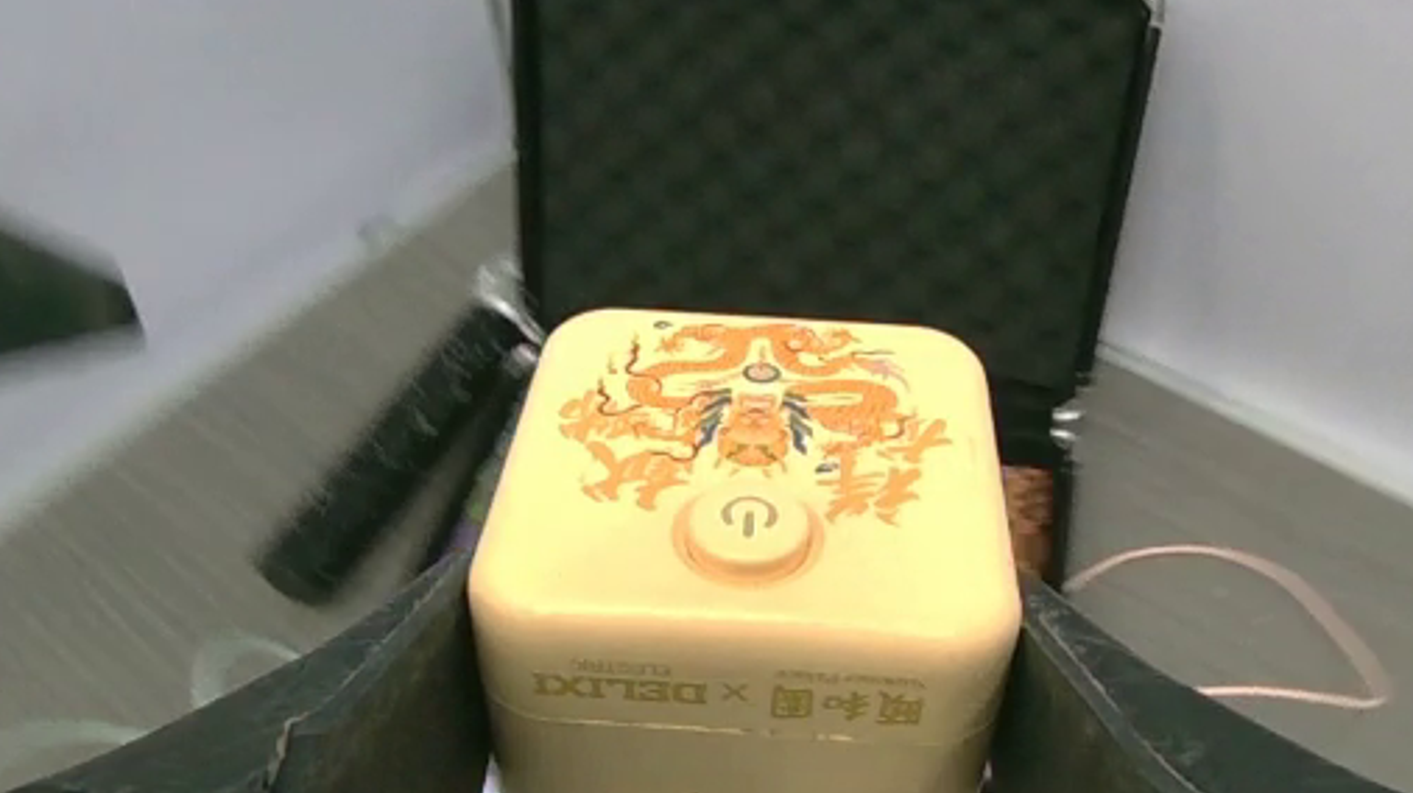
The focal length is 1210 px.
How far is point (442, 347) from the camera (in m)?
0.650
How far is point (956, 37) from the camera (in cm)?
54.6
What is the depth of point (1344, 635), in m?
0.565
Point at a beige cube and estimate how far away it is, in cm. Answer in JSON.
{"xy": [746, 598], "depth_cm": 11.9}
